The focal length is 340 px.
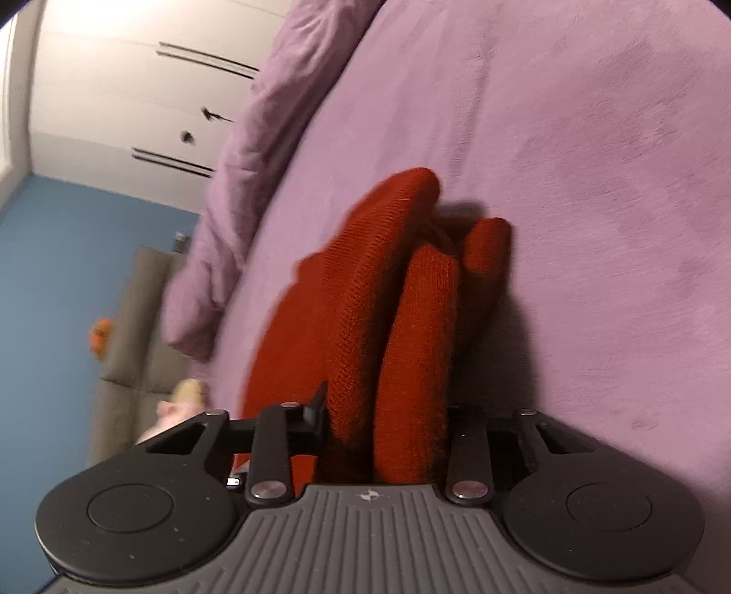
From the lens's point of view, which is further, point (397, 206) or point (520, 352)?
point (520, 352)

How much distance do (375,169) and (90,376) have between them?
6.485 ft

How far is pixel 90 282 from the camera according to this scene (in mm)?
1627

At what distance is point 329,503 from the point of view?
5.3 cm

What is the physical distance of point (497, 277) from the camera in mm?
150

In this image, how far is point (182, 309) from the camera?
1.07 metres

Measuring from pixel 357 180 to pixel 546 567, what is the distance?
0.34m

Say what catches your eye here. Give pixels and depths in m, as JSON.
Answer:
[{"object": "duvet", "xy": [219, 205], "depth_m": 0.829}, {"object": "grey sofa", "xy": [133, 320], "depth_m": 1.473}, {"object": "bedspread", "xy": [594, 182], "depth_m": 0.111}]

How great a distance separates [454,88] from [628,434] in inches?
9.40

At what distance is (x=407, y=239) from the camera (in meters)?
0.10

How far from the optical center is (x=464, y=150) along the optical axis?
0.621 feet

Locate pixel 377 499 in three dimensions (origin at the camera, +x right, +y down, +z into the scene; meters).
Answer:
(0.001, 0.034, 0.055)

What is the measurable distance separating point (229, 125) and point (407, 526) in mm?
2327

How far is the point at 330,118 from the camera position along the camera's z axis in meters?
0.50

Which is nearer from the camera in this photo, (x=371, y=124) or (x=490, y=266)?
(x=490, y=266)

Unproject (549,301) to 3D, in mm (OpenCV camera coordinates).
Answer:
(72, -3, 124)

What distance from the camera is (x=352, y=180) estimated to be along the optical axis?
1.117 ft

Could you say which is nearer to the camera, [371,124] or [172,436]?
[172,436]
